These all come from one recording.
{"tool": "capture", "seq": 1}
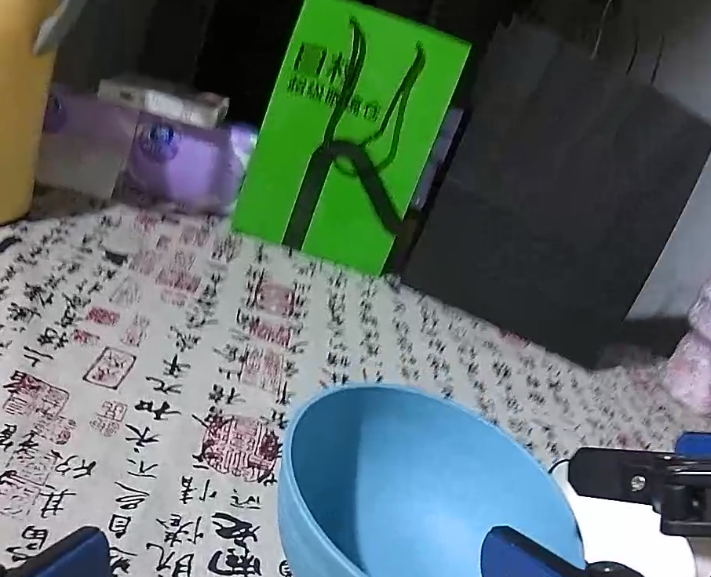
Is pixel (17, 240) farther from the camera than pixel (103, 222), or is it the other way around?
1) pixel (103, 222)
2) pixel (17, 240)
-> 1) pixel (103, 222)
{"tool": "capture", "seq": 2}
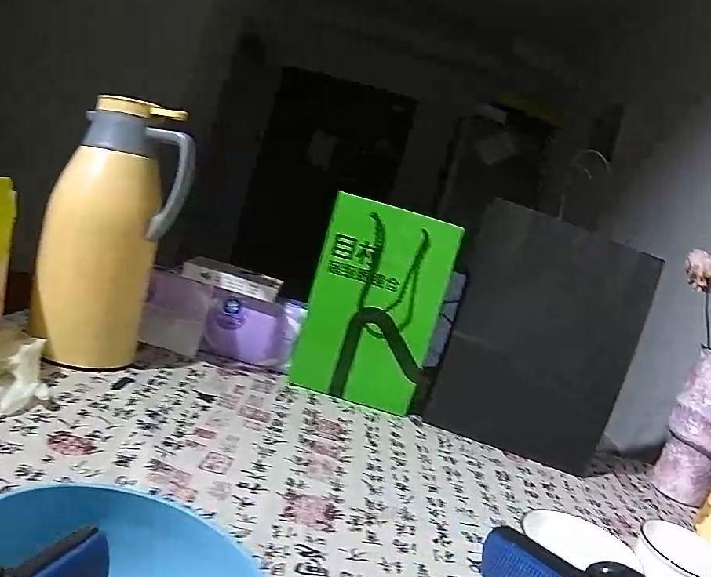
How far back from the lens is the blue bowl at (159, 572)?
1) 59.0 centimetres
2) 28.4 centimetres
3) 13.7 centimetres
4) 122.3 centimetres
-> 2) 28.4 centimetres
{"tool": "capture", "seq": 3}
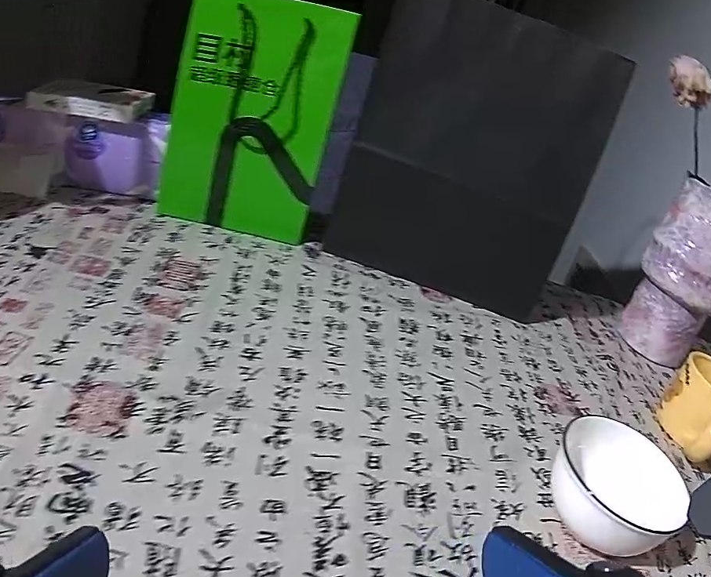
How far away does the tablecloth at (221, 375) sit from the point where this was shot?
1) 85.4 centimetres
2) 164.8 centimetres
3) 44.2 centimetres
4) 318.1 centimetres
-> 3) 44.2 centimetres
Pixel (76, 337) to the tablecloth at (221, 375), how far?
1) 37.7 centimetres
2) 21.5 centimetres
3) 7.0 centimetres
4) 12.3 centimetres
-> 4) 12.3 centimetres
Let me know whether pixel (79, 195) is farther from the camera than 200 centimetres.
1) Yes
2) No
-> 2) No
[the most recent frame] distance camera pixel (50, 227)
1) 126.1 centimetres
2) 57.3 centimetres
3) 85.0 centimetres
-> 2) 57.3 centimetres
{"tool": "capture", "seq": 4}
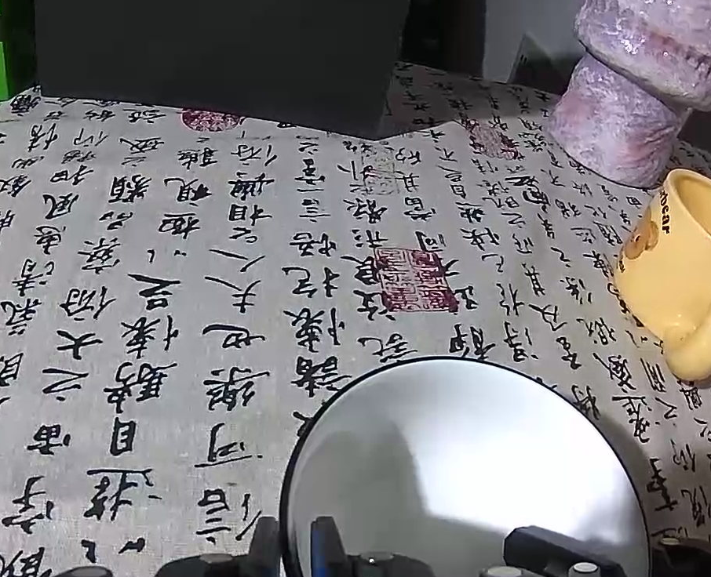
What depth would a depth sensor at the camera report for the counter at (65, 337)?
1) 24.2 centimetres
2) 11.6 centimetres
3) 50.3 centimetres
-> 1) 24.2 centimetres
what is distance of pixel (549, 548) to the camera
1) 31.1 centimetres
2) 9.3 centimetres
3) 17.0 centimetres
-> 3) 17.0 centimetres
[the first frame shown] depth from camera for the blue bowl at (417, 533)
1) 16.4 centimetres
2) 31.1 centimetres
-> 2) 31.1 centimetres
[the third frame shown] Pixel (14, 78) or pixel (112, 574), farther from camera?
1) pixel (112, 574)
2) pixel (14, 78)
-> 2) pixel (14, 78)
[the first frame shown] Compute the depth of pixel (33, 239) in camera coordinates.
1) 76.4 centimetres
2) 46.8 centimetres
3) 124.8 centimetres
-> 2) 46.8 centimetres
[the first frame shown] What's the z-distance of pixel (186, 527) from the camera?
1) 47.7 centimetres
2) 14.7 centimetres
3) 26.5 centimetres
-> 3) 26.5 centimetres
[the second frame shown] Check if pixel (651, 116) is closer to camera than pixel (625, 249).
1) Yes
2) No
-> 2) No
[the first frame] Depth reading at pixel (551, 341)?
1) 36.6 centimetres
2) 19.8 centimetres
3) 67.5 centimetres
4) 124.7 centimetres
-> 3) 67.5 centimetres
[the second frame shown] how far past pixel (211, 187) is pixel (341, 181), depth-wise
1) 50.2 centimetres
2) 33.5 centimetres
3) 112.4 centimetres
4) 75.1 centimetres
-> 4) 75.1 centimetres
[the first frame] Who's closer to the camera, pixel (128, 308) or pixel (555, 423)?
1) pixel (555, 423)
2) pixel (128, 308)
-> 2) pixel (128, 308)
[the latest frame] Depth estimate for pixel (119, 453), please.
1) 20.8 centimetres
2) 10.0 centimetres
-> 1) 20.8 centimetres
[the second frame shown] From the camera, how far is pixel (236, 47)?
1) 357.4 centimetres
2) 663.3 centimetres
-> 1) 357.4 centimetres
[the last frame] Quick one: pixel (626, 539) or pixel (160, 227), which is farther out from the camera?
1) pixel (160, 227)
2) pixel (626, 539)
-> 1) pixel (160, 227)
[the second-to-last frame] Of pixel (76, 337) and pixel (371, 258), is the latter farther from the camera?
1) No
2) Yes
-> 2) Yes
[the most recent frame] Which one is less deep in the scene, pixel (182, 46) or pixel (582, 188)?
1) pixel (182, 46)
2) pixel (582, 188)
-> 1) pixel (182, 46)
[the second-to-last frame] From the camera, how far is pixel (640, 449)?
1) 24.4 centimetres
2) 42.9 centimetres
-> 2) 42.9 centimetres
